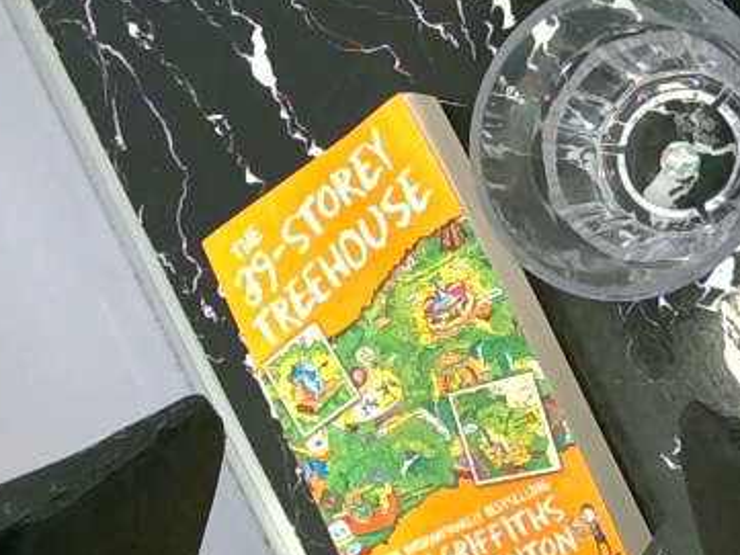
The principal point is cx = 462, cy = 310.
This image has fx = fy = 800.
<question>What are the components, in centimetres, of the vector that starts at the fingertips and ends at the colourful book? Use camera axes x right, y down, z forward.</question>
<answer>(0.2, 4.7, 17.0)</answer>
